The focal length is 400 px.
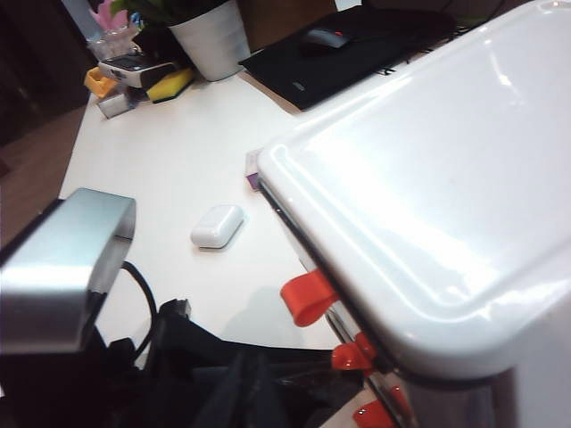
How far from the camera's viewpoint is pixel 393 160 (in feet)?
0.461

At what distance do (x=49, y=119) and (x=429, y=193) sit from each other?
535.5cm

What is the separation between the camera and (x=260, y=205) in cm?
45.1

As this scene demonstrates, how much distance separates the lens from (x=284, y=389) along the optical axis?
16.7 centimetres

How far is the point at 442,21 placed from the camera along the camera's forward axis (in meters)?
0.632

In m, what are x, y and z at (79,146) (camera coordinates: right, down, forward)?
(-0.467, -0.146, 0.903)

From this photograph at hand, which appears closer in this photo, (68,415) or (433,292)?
(433,292)

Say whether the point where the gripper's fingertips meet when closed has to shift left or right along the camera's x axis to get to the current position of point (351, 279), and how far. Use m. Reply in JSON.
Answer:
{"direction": "right", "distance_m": 0.024}

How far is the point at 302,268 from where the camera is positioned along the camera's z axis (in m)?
0.350

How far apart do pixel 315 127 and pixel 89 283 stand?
11.0 cm

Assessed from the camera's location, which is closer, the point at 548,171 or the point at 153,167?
the point at 548,171

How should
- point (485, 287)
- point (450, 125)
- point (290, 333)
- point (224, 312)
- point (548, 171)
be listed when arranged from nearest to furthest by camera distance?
point (485, 287)
point (548, 171)
point (450, 125)
point (290, 333)
point (224, 312)

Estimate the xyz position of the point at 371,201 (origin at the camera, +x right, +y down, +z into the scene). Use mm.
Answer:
(25, -3, 127)

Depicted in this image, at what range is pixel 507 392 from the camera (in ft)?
0.314

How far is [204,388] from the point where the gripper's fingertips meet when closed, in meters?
0.087

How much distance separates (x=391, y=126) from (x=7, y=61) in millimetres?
5219

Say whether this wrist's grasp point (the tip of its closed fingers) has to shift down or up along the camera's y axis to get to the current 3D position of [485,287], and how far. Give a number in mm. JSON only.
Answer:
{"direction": "up", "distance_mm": 21}

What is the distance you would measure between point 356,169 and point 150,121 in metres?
0.800

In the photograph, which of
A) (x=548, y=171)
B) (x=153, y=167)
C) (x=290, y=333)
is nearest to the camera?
(x=548, y=171)

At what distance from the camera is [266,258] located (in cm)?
37.8

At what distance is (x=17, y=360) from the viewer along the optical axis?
0.121 m

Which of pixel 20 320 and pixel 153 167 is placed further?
pixel 153 167

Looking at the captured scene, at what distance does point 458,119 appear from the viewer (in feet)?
0.479

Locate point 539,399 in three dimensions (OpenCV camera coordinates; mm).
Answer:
(64, 48, 104)

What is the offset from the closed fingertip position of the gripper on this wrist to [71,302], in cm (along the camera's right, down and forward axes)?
(-5.3, -1.2, 2.0)

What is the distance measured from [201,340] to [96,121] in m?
0.990

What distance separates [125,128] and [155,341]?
79.9 cm
